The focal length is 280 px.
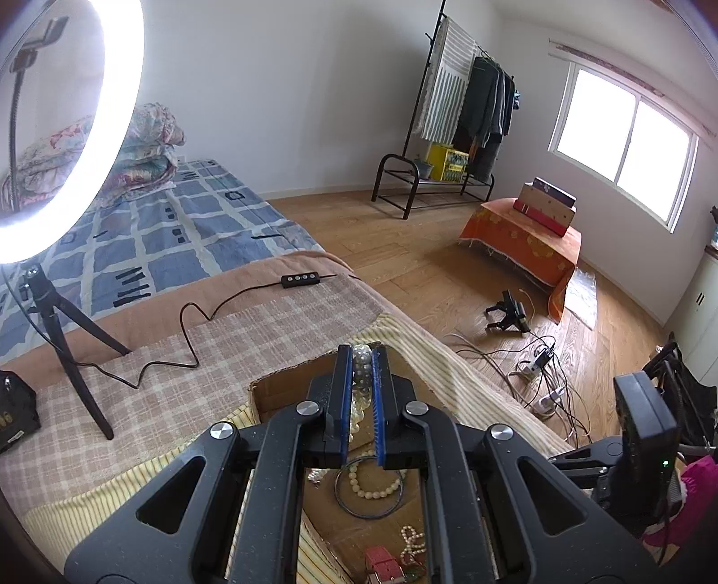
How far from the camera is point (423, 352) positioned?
398 mm

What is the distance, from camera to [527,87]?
207.2cm

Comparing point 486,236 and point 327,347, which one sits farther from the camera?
point 486,236

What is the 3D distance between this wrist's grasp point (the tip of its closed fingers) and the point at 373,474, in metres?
0.196

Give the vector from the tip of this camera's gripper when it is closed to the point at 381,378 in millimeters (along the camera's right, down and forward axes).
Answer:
(8, -1, -38)

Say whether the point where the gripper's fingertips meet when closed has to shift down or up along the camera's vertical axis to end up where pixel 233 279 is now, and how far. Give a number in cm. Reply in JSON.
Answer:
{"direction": "up", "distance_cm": 4.1}

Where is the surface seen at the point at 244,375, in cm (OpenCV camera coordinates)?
(-14.4, 11.5, 31.0)

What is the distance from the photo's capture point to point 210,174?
0.961 m

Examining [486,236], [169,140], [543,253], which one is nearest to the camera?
[169,140]

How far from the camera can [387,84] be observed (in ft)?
5.331

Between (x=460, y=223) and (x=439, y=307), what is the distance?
115.9 centimetres

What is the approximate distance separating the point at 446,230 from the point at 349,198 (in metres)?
0.705

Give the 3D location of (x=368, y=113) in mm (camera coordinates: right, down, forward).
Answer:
(60, -1201, 1696)

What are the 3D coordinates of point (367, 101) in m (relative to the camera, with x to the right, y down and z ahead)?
(0.053, -1.262, 1.624)

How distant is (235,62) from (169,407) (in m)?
1.495

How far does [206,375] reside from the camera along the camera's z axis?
294 millimetres

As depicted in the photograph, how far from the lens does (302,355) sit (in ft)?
1.174

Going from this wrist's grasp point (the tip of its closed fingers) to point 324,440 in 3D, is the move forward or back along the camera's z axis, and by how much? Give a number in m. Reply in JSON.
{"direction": "back", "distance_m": 0.063}

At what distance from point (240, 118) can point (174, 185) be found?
0.628 metres

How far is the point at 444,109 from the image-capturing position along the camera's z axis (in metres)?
1.591

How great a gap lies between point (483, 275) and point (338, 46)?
161.2 centimetres

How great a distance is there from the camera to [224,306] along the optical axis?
0.395 meters

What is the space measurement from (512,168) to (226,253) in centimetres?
310.8

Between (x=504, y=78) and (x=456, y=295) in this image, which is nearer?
(x=456, y=295)

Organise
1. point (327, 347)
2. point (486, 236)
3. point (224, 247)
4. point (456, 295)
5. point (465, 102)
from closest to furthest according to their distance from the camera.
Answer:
1. point (327, 347)
2. point (224, 247)
3. point (456, 295)
4. point (486, 236)
5. point (465, 102)

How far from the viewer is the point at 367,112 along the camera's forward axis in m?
1.682

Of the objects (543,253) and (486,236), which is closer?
(543,253)
